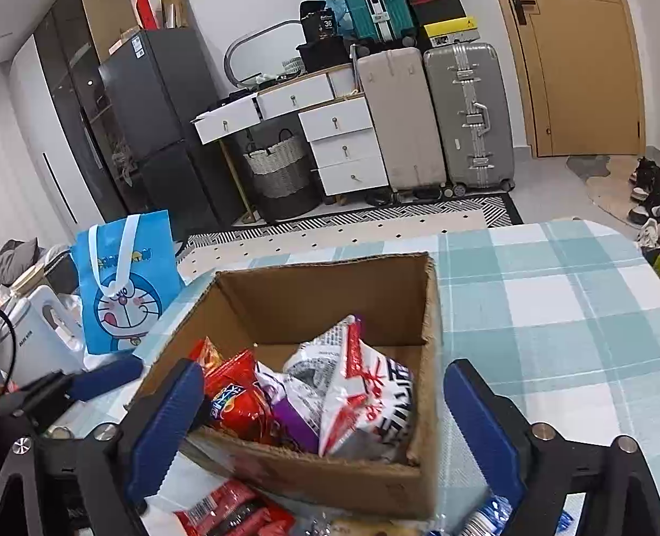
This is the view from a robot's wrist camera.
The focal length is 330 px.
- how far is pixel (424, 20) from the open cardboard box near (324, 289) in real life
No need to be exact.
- 181 centimeters.
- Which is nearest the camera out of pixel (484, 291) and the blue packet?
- The blue packet.
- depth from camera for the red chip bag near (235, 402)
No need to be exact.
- 20 centimeters.
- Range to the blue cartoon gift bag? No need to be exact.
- 59 centimeters.
